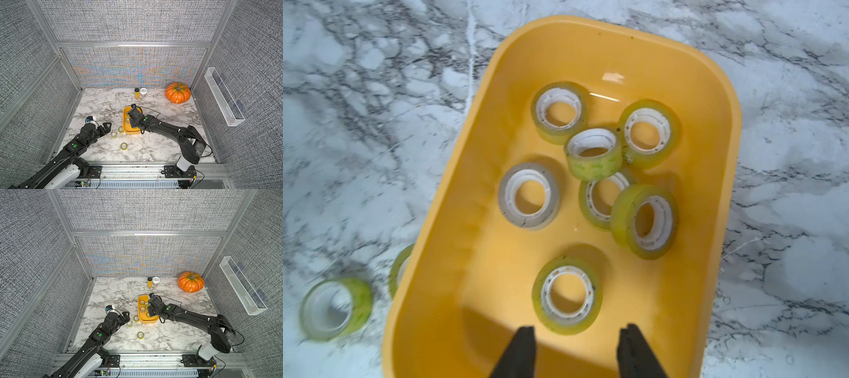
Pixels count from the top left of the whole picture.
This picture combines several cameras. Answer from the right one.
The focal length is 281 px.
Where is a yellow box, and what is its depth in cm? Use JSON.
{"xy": [455, 289], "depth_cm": 20.4}
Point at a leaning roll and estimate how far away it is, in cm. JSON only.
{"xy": [646, 219], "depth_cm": 21.9}
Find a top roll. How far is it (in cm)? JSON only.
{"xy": [594, 154], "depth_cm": 22.1}
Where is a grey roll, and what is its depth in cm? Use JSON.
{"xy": [528, 195], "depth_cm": 22.7}
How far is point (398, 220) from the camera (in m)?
0.23
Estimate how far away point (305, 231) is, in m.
0.23
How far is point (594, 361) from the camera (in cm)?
20.2
